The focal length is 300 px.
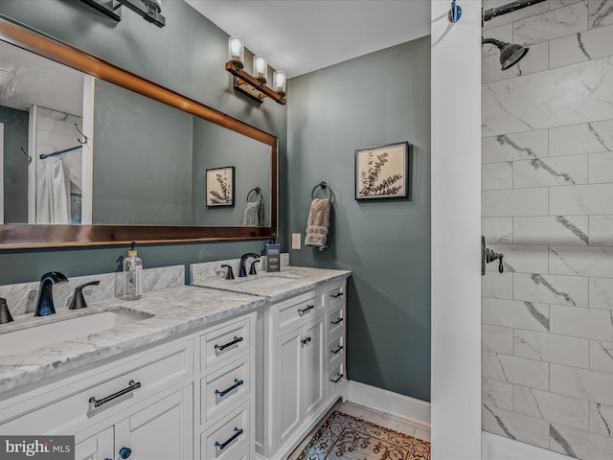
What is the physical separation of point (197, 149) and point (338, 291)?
1282 millimetres

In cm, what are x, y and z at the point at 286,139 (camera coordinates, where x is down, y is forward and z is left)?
(-76, 253, 17)

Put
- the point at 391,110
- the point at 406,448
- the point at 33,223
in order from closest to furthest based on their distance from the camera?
the point at 33,223 < the point at 406,448 < the point at 391,110

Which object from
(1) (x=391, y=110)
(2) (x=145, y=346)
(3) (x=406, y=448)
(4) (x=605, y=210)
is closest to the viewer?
(2) (x=145, y=346)

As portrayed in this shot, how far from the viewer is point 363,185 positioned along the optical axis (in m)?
2.15

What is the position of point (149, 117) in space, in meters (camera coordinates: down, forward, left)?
(-0.57, 1.53, 0.80)

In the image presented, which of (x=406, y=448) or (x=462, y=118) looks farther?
(x=406, y=448)

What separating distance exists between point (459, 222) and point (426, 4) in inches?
63.3

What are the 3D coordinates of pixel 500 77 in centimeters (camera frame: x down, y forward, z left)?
(-83, 163, -105)

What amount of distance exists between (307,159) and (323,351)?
4.71ft

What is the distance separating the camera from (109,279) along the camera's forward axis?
133 cm

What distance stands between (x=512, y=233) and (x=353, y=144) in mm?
1171

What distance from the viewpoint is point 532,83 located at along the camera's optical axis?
1563 millimetres

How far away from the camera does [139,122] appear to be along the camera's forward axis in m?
1.49

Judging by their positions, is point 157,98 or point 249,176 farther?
point 249,176

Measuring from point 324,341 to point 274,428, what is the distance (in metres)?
0.57

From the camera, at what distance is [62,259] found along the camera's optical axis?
121cm

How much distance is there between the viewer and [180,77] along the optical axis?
5.53ft

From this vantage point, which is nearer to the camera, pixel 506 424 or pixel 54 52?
pixel 54 52

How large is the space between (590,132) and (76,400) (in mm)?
2244

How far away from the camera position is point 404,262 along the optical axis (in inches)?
79.7

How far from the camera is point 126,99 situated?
143 cm

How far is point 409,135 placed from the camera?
2.02 meters
